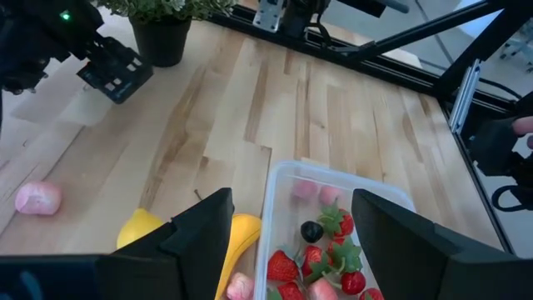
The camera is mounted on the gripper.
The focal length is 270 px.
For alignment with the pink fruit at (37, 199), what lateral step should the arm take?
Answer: left by 0.215 meters
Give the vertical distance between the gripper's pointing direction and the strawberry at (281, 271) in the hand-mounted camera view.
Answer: down by 0.137 meters
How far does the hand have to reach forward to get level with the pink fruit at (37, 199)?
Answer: about 0.110 meters
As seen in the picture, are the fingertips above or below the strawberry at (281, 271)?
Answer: above
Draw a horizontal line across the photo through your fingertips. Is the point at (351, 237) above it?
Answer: no
